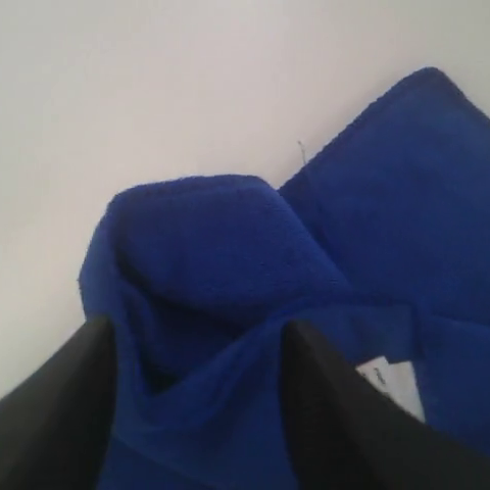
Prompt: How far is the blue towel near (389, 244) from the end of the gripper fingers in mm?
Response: 137

